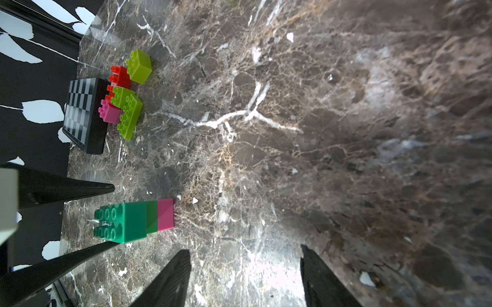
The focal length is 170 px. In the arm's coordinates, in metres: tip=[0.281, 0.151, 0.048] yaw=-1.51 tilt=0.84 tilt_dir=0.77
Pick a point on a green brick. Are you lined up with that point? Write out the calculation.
Green brick: pixel (139, 70)
Going straight down, the gripper lands at: (276, 238)
Offset right in the image ≈ -0.211 m
Offset up in the image ≈ 0.192 m
Image right, in the arm's axes = (cos(yaw), sin(yaw)) = (cos(-1.51), sin(-1.51)) = (0.061, -0.998)
Image up, in the arm's axes = (-sin(yaw), cos(yaw)) = (0.998, 0.061)
Move = offset right × image right + offset up × image up = -0.211 × (0.061, -0.998) + 0.192 × (0.998, 0.061) = (0.179, 0.222) m
Goal = tip + move = (0.281, 0.151) + (0.179, 0.222) = (0.460, 0.373) m
Length of the move = √(0.179² + 0.222²) = 0.285 m
Lined up (within 0.02 m)? 0.285 ≥ 0.02, so no
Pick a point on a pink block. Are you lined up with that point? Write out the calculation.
Pink block: pixel (166, 204)
Going straight down, the gripper lands at: (276, 238)
Offset right in the image ≈ -0.130 m
Offset up in the image ≈ 0.015 m
Image right, in the arm's axes = (cos(yaw), sin(yaw)) = (cos(-1.51), sin(-1.51)) = (0.061, -0.998)
Image up, in the arm's axes = (-sin(yaw), cos(yaw)) = (0.998, 0.061)
Move = offset right × image right + offset up × image up = -0.130 × (0.061, -0.998) + 0.015 × (0.998, 0.061) = (0.007, 0.131) m
Goal = tip + move = (0.281, 0.151) + (0.007, 0.131) = (0.288, 0.282) m
Length of the move = √(0.007² + 0.131²) = 0.131 m
Lined up (within 0.02 m)? 0.131 ≥ 0.02, so no
